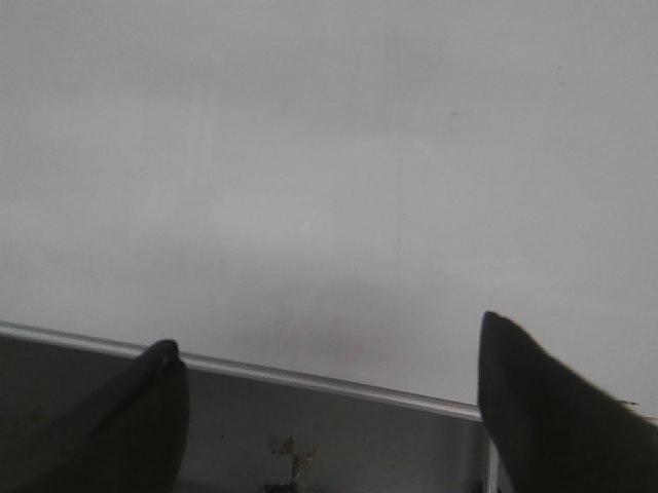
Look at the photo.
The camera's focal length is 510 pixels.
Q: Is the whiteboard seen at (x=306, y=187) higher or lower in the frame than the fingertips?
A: higher
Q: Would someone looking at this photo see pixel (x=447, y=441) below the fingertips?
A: yes
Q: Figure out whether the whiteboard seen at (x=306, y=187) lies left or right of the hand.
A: left
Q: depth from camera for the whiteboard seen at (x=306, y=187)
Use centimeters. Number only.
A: 31.8
